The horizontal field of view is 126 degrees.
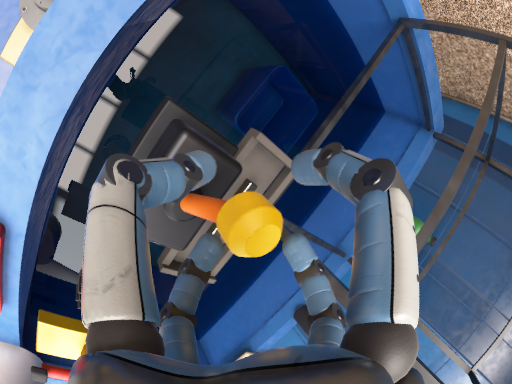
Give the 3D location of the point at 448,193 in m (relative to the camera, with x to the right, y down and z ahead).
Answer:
(0.259, 0.002, 0.238)

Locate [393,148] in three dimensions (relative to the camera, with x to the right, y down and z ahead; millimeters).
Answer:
(554, -175, 814)

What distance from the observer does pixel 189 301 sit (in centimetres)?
12.1

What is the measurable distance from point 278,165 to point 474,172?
1331mm

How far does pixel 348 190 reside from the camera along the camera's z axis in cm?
7.9

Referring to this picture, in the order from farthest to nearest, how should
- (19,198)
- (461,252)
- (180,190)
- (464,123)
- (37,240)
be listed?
(464,123), (461,252), (37,240), (19,198), (180,190)

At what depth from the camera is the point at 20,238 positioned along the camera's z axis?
0.721ft

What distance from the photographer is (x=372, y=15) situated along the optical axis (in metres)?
0.471

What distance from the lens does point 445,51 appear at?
903 millimetres

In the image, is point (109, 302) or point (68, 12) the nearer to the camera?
point (109, 302)

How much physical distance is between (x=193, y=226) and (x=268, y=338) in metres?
0.819

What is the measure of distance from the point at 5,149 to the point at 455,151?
1.855 m

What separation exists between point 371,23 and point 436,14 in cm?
83.2

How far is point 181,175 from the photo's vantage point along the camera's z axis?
8.9 centimetres

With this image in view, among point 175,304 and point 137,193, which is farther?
point 175,304

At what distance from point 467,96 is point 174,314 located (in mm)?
1906

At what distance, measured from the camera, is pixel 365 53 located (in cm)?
65.7

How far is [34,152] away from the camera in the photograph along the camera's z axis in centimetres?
19.6

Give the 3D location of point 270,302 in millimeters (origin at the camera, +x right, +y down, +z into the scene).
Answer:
(61, 466, 904)

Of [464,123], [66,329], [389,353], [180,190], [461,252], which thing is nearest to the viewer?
[389,353]

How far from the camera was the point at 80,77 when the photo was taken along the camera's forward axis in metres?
0.192

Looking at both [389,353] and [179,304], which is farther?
[179,304]

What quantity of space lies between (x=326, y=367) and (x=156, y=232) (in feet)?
0.727
